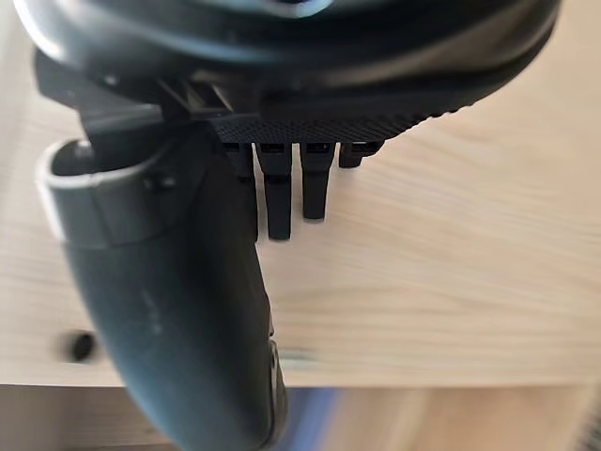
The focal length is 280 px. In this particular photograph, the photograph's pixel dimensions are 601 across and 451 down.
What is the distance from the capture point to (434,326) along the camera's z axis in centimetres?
24.9

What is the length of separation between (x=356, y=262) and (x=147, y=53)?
18.6 cm

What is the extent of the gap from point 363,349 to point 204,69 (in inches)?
9.04

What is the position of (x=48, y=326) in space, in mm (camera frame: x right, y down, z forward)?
(-141, 54, 155)

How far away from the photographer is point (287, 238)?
0.604ft

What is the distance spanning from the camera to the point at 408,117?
64 millimetres

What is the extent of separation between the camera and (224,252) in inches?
2.21

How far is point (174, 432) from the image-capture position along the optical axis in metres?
0.060

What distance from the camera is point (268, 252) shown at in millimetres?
185

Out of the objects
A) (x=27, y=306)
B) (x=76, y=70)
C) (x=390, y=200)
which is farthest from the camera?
(x=390, y=200)

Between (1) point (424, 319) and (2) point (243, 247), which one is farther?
(1) point (424, 319)

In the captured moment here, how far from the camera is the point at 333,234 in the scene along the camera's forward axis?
0.655 feet

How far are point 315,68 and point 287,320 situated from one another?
180 millimetres

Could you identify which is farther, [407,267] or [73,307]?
[407,267]

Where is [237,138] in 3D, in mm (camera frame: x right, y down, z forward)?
(-18, -24, 75)

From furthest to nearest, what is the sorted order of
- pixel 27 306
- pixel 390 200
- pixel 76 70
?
pixel 390 200, pixel 27 306, pixel 76 70

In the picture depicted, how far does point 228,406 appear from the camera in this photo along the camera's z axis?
6.2 cm

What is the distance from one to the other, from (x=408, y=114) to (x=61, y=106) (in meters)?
0.169

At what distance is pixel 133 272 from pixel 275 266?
5.67 inches

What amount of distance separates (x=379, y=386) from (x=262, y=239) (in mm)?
169

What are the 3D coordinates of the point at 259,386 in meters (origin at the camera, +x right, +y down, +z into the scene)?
(-0.011, 0.039, 0.069)

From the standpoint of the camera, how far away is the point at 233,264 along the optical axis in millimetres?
59

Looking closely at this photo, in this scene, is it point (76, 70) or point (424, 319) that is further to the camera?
point (424, 319)
